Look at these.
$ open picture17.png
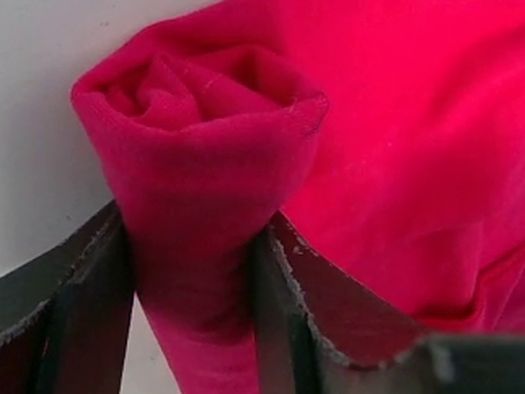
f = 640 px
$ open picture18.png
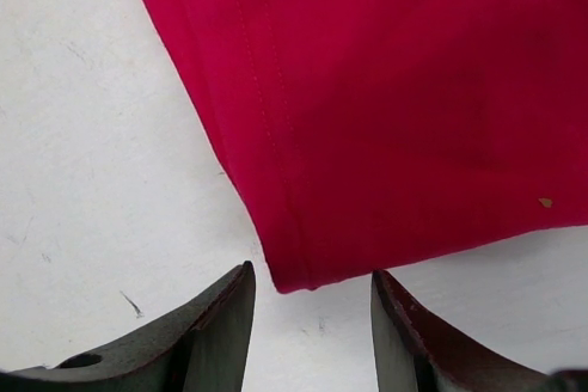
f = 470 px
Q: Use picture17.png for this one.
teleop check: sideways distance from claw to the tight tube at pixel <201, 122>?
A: Right: 0.003 metres.
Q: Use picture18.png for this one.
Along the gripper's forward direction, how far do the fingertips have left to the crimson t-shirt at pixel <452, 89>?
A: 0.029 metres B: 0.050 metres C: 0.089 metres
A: A
